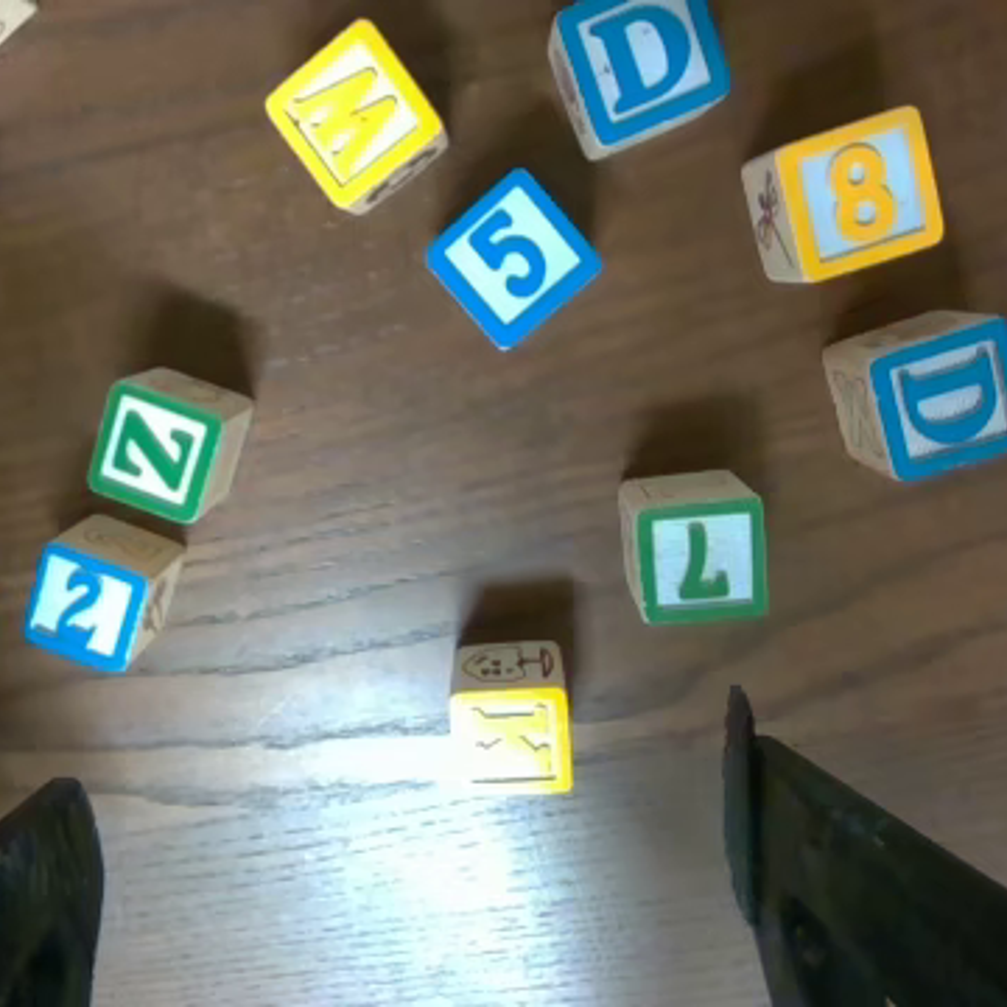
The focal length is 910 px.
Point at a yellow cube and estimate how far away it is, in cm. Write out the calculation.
Position in the image: (510, 689)
Endpoints: (511, 644), (511, 793)
Size in pixels = 793 − 644 = 149 px
True size ≈ 3.9 cm
Depth = focal length × true size / size in pixels = 910 × 3.9 / 149 = 23.8 cm
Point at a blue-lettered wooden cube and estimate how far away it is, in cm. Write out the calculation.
Position in the image: (516, 261)
Endpoints: (463, 303), (565, 215)
Size in pixels = √((565 − 463)² + (303 − 215)²) = 135 px
True size ≈ 2.9 cm
Depth = focal length × true size / size in pixels = 910 × 2.9 / 135 = 19.5 cm
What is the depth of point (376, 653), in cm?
26.5
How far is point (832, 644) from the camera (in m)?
0.249
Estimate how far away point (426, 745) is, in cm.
27.0
